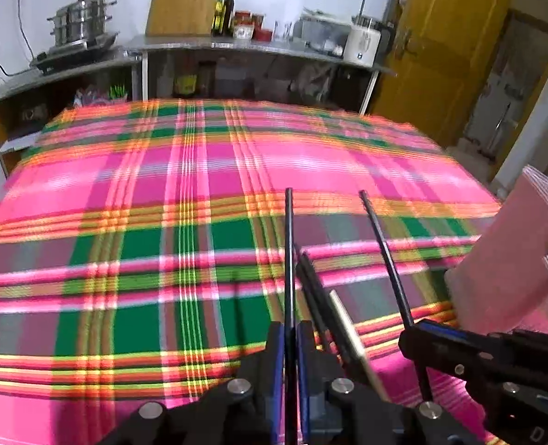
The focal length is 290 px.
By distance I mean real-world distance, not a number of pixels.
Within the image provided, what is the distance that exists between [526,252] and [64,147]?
0.520 meters

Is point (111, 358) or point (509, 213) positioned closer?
point (111, 358)

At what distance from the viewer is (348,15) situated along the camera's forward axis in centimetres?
130.6

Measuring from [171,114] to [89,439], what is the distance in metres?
0.420

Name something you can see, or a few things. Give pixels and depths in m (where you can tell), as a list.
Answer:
- yellow door [441,31]
- steel counter [246,47]: 0.939 m
- pink slotted holder [519,262]: 0.154 m

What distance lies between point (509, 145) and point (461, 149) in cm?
72.0

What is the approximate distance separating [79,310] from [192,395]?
103mm

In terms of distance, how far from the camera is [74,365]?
0.439ft

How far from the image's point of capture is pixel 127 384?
0.444 ft

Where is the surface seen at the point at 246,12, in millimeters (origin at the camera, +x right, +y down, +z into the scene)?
(-148, -1062, 1142)

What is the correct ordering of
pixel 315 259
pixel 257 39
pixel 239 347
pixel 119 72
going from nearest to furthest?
pixel 239 347 < pixel 315 259 < pixel 119 72 < pixel 257 39

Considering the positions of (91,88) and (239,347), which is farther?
(91,88)

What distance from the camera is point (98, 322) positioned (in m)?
0.160

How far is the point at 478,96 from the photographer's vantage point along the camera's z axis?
247.8 cm

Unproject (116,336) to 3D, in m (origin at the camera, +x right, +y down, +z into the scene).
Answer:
(-0.105, 0.072, 0.156)

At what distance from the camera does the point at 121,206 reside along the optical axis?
0.792ft

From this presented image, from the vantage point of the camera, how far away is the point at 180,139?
0.346 metres

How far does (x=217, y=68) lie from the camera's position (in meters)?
1.244
